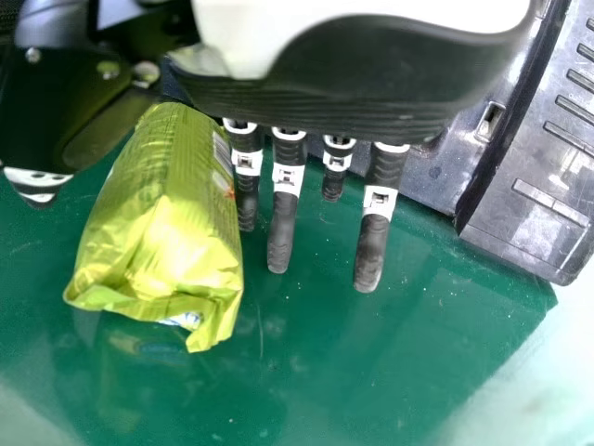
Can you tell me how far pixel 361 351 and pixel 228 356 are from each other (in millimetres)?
54

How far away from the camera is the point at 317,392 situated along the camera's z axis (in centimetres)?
10.9

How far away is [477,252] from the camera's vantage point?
234mm

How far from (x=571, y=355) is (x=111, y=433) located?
0.238 meters

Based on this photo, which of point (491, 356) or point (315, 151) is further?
point (315, 151)

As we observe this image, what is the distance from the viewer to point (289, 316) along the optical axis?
0.137 meters

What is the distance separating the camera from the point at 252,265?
15.7cm

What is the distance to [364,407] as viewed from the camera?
0.108 meters

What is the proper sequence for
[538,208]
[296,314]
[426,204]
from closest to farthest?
1. [296,314]
2. [538,208]
3. [426,204]

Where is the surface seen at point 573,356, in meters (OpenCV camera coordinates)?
(0.164, 0.097, 0.157)

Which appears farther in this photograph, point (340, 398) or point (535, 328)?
point (535, 328)

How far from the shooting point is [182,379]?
0.324 feet

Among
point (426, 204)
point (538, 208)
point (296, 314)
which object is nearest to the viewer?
point (296, 314)

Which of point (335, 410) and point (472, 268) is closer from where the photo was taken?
point (335, 410)

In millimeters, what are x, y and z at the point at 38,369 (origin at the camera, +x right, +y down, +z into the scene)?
(-90, 56, 80)

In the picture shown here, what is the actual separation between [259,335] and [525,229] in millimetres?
186

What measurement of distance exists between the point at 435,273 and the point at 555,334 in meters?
0.095

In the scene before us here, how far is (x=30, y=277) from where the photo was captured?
0.105 metres

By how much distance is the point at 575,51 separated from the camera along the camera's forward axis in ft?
0.499

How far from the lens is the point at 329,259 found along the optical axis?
17.7 cm

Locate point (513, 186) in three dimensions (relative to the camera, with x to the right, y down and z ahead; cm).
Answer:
(13.1, -0.9, 19.5)

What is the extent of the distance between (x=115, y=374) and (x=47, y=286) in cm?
4.8
